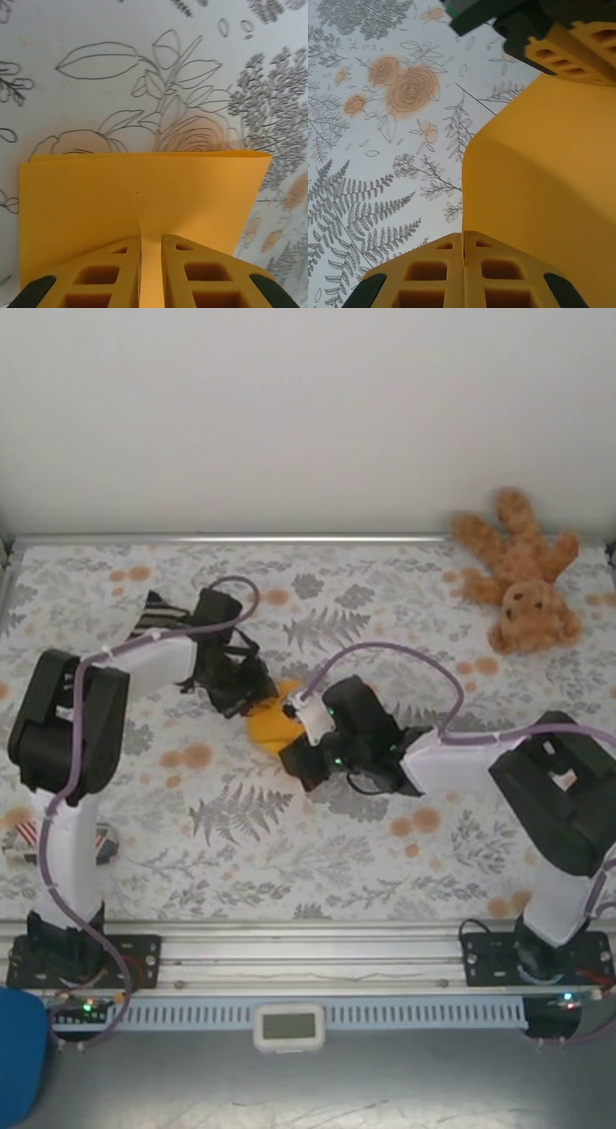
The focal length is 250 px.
<question>Report fingertip-to-paper at (136, 192) range. Roughly is fine.</question>
<answer>approximately 0.03 metres</answer>
